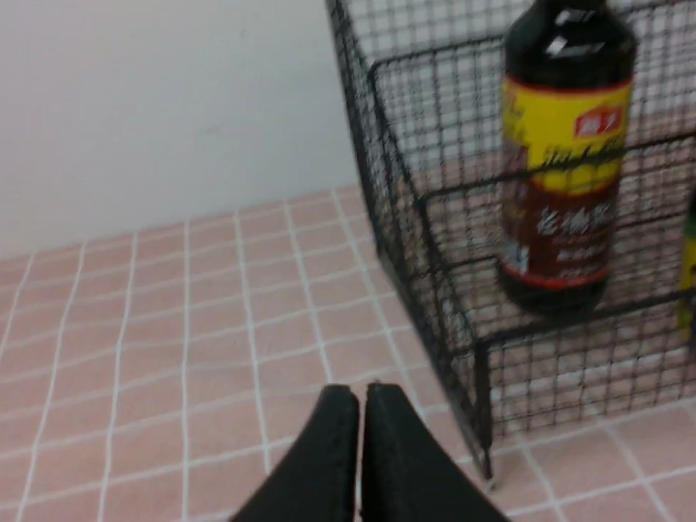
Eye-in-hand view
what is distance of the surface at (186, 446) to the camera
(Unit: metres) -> 0.386 metres
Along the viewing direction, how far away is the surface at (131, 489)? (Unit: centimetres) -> 36.5 centimetres
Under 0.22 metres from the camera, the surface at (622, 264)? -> No
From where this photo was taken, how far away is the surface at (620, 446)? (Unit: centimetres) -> 34.6 centimetres
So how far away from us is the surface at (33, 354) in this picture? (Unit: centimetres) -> 47.7 centimetres
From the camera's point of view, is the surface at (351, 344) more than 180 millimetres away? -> Yes
